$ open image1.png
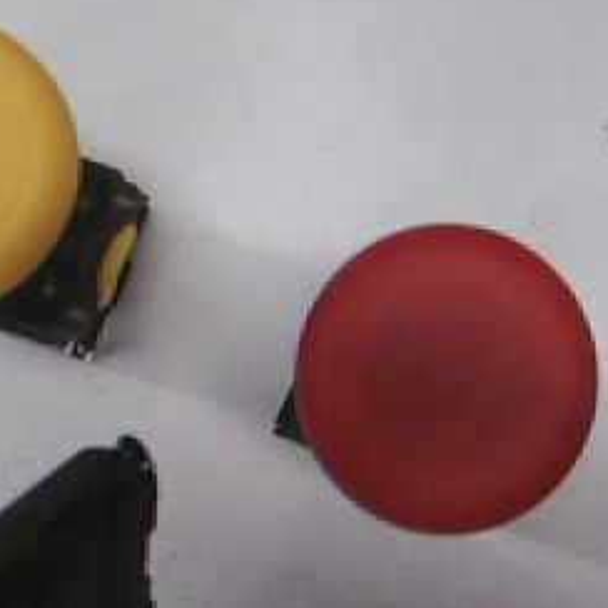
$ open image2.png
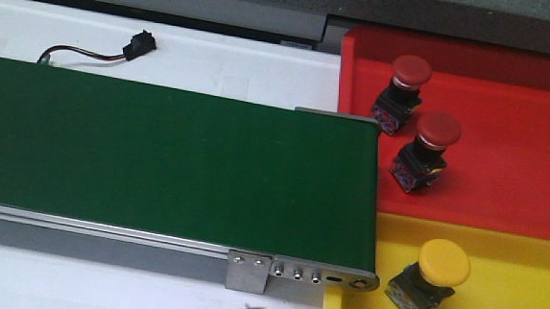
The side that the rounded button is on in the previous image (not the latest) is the right.
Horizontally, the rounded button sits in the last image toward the right.
